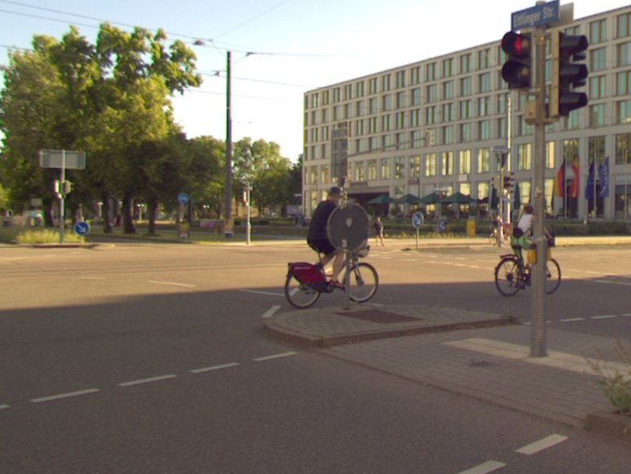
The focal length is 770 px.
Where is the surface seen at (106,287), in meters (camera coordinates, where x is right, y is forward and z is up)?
(-4.01, 16.50, -0.97)

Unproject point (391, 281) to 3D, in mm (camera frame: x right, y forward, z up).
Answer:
(1813, 18260, -1015)

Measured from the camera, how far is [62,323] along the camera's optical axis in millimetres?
11685

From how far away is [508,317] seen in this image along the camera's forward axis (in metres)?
11.0

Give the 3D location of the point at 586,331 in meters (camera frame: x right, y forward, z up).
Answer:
(3.42, 9.38, -1.18)

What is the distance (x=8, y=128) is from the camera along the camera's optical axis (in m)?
84.7

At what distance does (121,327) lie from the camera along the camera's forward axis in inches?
428

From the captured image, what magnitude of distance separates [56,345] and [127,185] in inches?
2015

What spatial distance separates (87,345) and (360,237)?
3677mm

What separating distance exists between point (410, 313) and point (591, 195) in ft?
213

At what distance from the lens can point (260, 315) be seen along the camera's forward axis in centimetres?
1183

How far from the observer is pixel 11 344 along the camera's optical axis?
980 centimetres

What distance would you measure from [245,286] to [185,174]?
145 feet

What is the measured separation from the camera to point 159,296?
1484 centimetres

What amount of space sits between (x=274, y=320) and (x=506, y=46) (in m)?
5.48

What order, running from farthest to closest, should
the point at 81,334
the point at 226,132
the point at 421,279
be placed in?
1. the point at 226,132
2. the point at 421,279
3. the point at 81,334

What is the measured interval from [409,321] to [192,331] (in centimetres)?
275

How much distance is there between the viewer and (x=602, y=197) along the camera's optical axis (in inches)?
2723

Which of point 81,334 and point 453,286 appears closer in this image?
point 81,334

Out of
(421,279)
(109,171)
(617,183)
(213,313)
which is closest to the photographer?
(213,313)

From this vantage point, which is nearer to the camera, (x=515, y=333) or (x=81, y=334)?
(x=515, y=333)

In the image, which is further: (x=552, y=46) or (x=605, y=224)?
(x=605, y=224)

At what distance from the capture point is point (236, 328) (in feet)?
34.3
